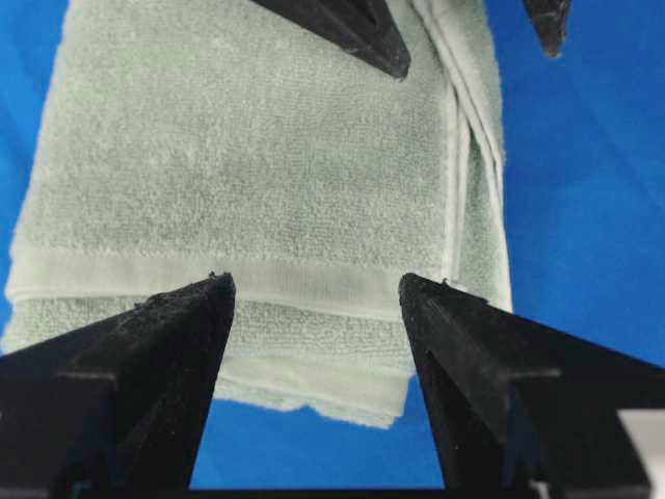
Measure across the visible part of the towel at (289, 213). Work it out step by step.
Actual size ≈ 21.0 cm
Endpoints: (21, 213), (501, 213)
Size in the image = 501 - 21 = 480 px
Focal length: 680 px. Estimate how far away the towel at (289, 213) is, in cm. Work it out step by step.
Distance = focal length · actual size / size in the image = 680 · 21.0 / 480 = 29.8 cm
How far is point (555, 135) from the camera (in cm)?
34.3
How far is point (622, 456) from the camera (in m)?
0.078
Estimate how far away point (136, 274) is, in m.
0.277
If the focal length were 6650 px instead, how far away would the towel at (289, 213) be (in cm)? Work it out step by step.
Distance = focal length · actual size / size in the image = 6650 · 21.0 / 480 = 290.9 cm
